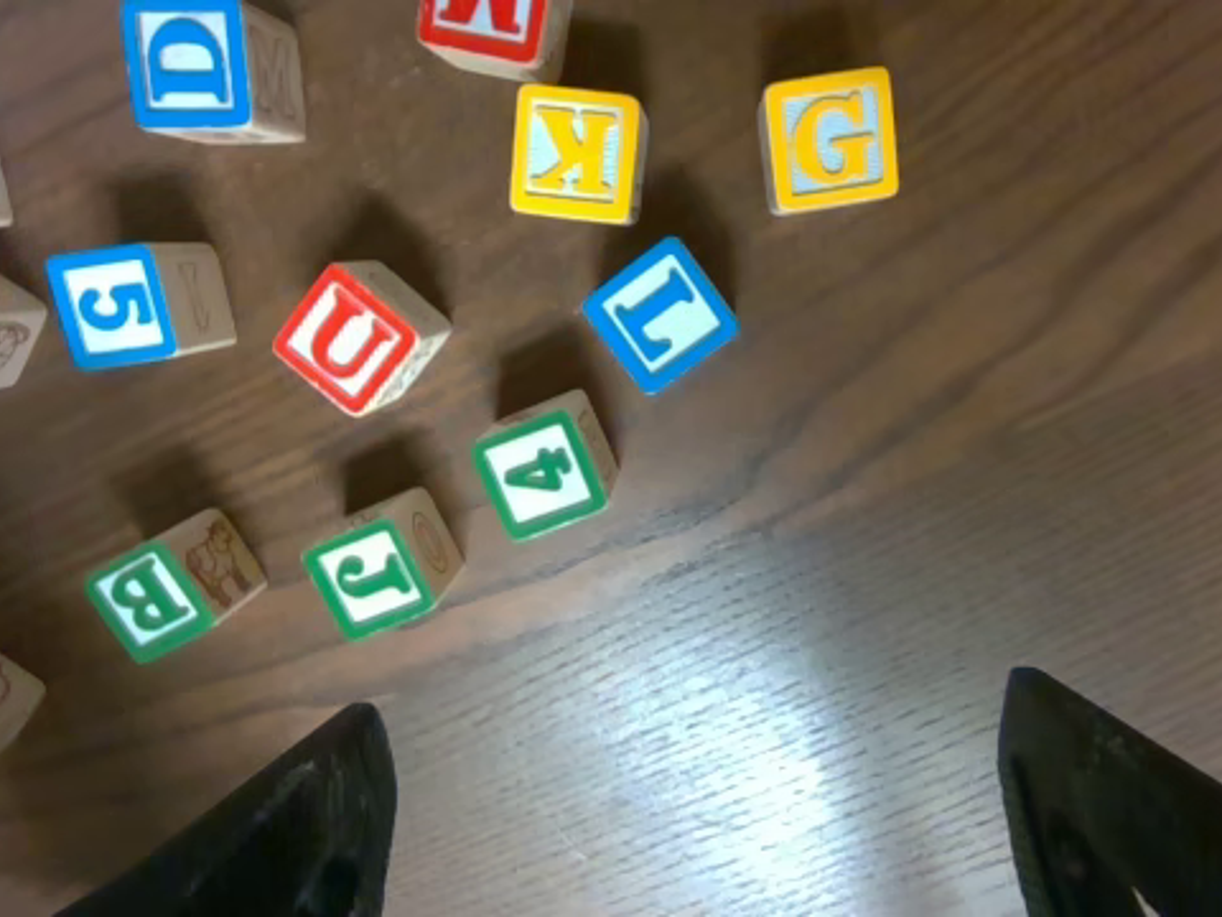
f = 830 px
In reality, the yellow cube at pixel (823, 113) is 0.032 m wide.
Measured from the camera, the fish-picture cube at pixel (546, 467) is 0.223 m away.
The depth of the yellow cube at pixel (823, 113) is 0.198 m.
